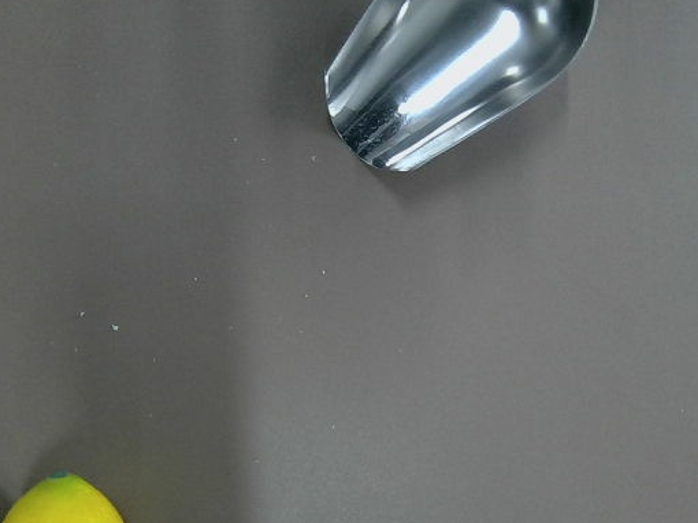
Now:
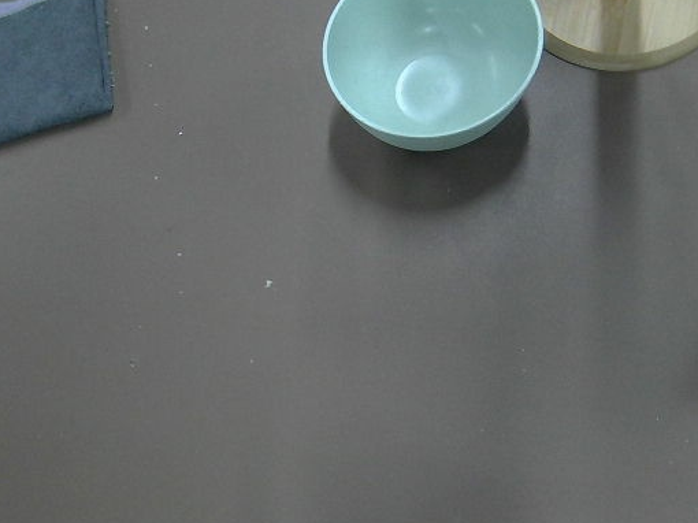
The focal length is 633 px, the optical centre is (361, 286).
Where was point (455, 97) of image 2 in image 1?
out of view
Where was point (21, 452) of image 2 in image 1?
out of view
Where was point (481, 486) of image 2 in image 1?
[56, 223]
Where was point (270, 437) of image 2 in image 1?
out of view
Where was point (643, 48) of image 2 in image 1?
out of view
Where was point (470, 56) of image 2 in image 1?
out of view
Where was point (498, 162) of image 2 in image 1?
out of view
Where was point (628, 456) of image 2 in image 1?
[206, 180]
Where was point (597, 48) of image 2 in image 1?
out of view
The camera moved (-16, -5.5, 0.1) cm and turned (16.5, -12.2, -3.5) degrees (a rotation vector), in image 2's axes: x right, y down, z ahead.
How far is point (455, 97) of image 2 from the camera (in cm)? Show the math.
Match in image 1: out of view, so can't triangulate
Estimated depth ≈ 42.6 cm
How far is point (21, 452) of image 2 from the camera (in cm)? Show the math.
Match in image 1: out of view, so can't triangulate
Estimated depth ≈ 42.2 cm
